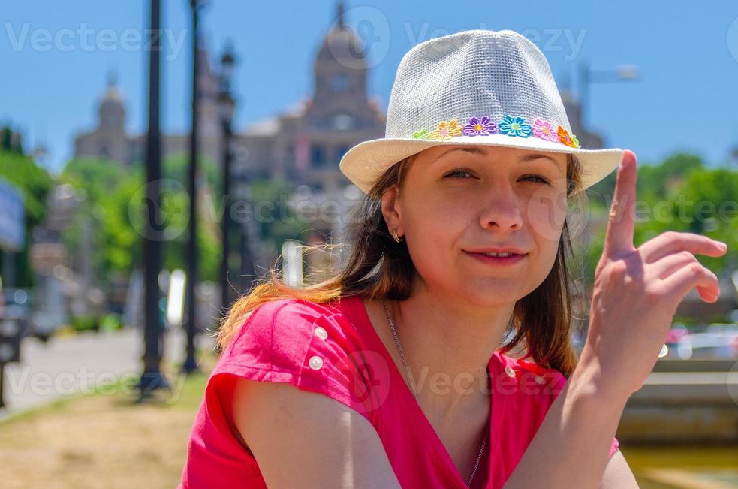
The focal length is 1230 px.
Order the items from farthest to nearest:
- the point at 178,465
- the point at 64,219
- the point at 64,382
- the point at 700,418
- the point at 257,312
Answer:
1. the point at 64,219
2. the point at 64,382
3. the point at 700,418
4. the point at 178,465
5. the point at 257,312

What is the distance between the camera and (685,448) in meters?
10.2

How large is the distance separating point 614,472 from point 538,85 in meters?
0.65

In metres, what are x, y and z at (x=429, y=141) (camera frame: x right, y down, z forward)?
(0.09, -0.15, 1.81)

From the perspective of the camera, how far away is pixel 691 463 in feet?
30.0

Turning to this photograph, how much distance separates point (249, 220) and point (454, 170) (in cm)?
3050

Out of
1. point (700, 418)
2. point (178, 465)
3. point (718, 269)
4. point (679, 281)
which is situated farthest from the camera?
point (718, 269)

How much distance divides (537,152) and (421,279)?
0.31m

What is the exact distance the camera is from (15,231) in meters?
41.6

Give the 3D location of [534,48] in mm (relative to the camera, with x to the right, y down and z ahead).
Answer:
(263, -312, 1946)

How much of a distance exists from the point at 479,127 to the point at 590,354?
41cm

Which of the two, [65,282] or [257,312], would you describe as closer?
[257,312]

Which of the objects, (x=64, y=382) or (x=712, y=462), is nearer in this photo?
(x=712, y=462)

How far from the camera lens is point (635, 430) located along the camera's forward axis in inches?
410

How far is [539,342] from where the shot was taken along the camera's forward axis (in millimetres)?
2238

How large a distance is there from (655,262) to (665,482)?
6.68 meters

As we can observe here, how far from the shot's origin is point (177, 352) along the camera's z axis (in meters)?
29.4

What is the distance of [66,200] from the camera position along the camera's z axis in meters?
62.5

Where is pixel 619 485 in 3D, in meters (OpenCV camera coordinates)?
(0.41, 0.40, 2.01)

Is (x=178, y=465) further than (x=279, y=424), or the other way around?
(x=178, y=465)

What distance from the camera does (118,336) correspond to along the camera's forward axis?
52151mm

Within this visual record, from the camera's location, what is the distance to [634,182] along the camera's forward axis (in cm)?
159

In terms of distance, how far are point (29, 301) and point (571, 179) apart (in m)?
51.9
